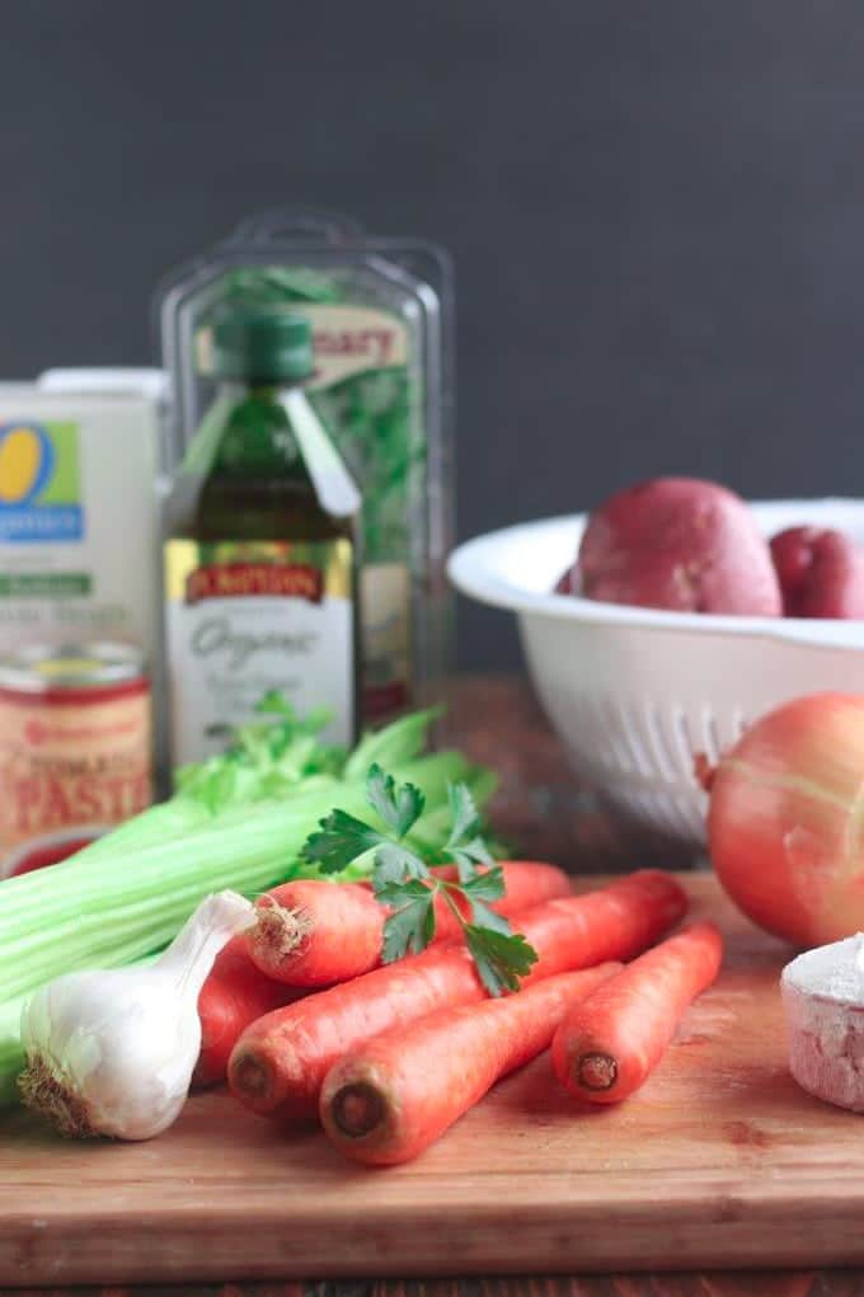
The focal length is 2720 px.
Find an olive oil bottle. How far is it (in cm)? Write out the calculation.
Location: (258, 546)
Edges: (220, 748), (266, 309)
Apparent span = sqrt((266 - 220)^2 + (748 - 309)^2) = 441 px
Real span ≈ 15.4 cm
Distance from the camera = focal length * real span / apparent span = 2720 * 15.4 / 441 = 95.0 cm
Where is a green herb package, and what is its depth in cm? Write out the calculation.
Location: (352, 407)
Edges: (278, 211), (433, 694)
Apparent span = sqrt((433 - 278)^2 + (694 - 211)^2) = 507 px
Real span ≈ 18.9 cm
Distance from the camera = focal length * real span / apparent span = 2720 * 18.9 / 507 = 101.4 cm
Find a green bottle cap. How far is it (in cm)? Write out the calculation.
Location: (262, 347)
Edges: (212, 344), (311, 349)
Apparent span = sqrt((311 - 212)^2 + (349 - 344)^2) = 99 px
Real span ≈ 3.4 cm
Distance from the camera = focal length * real span / apparent span = 2720 * 3.4 / 99 = 93.4 cm
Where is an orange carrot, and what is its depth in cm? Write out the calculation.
Location: (438, 983)
Edges: (229, 1076), (676, 886)
Apparent span = sqrt((676 - 229)^2 + (1076 - 886)^2) = 486 px
Real span ≈ 13.5 cm
Distance from the camera = focal length * real span / apparent span = 2720 * 13.5 / 486 = 75.6 cm
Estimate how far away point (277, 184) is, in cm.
132.2
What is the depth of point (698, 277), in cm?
133.3
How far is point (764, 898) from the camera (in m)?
0.815
